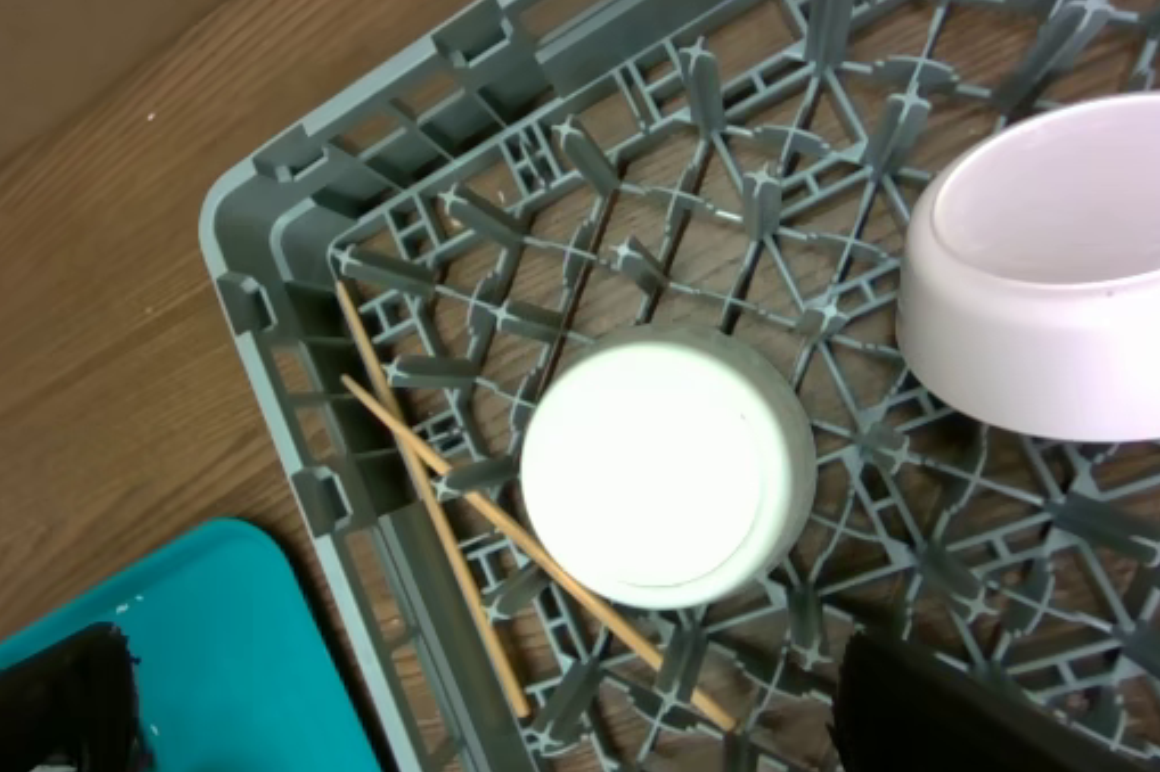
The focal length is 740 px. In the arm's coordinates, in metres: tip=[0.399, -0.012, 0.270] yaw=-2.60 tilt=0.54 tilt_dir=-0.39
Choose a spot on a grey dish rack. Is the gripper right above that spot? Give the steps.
Grey dish rack: at (639, 155)
Going straight down, the gripper lands at: (655, 493)
Gap right in the image ≈ -0.021 m
Gap up in the image ≈ 0.151 m
Image right, in the arm's axes = (cos(yaw), sin(yaw)) = (cos(-2.60), sin(-2.60)) = (-0.857, -0.516)
Image up, in the arm's axes = (-sin(yaw), cos(yaw)) = (0.516, -0.857)
Move = gap right × image right + gap up × image up = -0.021 × (-0.857, -0.516) + 0.151 × (0.516, -0.857) = (0.096, -0.119) m
Target = tip + move = (0.399, -0.012) + (0.096, -0.119) = (0.495, -0.131) m
Length of the move = √(0.096² + (-0.119)²) = 0.153 m
Lined up (within 0.02 m)? 0.153 ≥ 0.02, so no
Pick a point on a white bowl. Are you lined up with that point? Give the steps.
White bowl: at (1060, 276)
Going straight down, the gripper lands at: (655, 493)
Gap right in the image ≈ 0.114 m
Gap up in the image ≈ 0.069 m
Image right, in the arm's axes = (cos(yaw), sin(yaw)) = (cos(-2.60), sin(-2.60)) = (-0.857, -0.516)
Image up, in the arm's axes = (-sin(yaw), cos(yaw)) = (0.516, -0.857)
Move = gap right × image right + gap up × image up = 0.114 × (-0.857, -0.516) + 0.069 × (0.516, -0.857) = (-0.062, -0.118) m
Target = tip + move = (0.399, -0.012) + (-0.062, -0.118) = (0.337, -0.130) m
Length of the move = √((-0.062)² + (-0.118)²) = 0.133 m
Lined up (within 0.02 m)? 0.133 ≥ 0.02, so no
